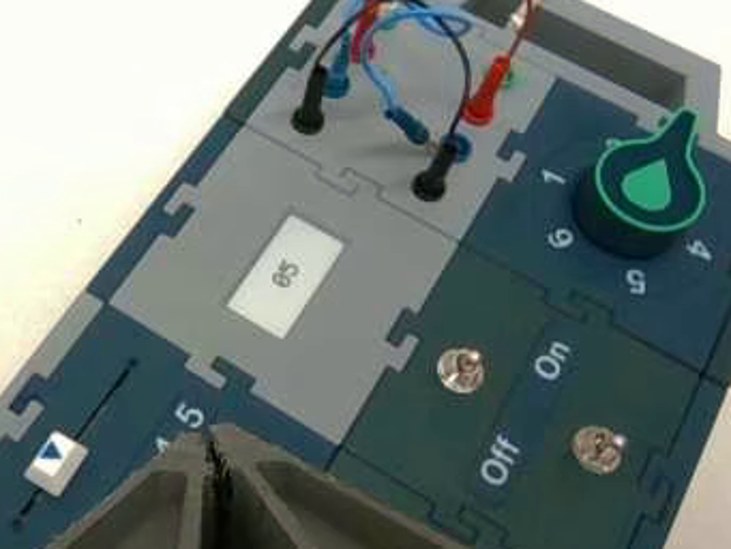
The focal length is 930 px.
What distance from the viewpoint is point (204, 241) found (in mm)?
358

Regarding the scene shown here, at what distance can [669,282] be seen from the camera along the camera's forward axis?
0.394 m

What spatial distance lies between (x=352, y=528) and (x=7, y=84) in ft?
1.416

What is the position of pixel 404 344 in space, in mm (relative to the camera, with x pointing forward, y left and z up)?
(356, -13, -26)

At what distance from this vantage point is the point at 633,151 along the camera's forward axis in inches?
15.46

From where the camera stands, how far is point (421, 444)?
1.111 ft

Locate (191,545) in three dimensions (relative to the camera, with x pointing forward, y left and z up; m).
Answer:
(0.094, 0.018, -0.028)

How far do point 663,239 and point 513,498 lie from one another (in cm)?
11.8

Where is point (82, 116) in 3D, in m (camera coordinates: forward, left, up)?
(0.469, 0.146, 0.083)

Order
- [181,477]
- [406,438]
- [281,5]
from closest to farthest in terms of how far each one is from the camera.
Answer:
1. [181,477]
2. [406,438]
3. [281,5]

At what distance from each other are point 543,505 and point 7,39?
35.7cm

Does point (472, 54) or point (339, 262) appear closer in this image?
point (339, 262)

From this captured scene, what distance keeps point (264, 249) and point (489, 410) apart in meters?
0.102

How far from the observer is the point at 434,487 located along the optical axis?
33.2 centimetres

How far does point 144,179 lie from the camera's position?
45.7 centimetres

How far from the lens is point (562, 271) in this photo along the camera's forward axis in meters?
0.386

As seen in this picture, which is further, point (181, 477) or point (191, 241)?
point (191, 241)

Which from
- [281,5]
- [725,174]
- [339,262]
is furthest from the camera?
[281,5]

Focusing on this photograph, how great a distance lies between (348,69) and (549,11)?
100 mm

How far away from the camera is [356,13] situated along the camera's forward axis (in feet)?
1.348

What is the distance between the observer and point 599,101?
1.410ft

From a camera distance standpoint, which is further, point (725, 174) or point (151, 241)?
point (725, 174)

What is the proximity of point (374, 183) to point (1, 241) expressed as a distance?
183 millimetres
